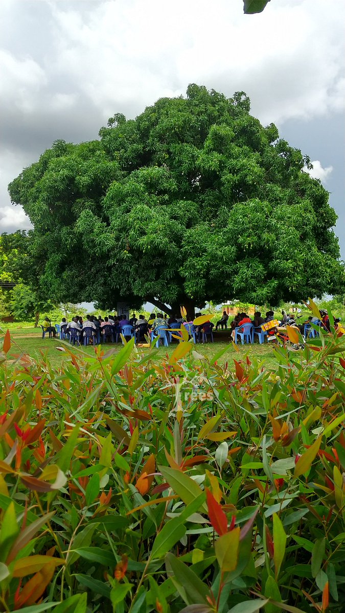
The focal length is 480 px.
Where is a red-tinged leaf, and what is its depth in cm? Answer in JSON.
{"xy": [33, 564], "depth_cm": 54.5}
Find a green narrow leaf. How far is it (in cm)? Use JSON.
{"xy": [278, 543], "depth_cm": 55.2}
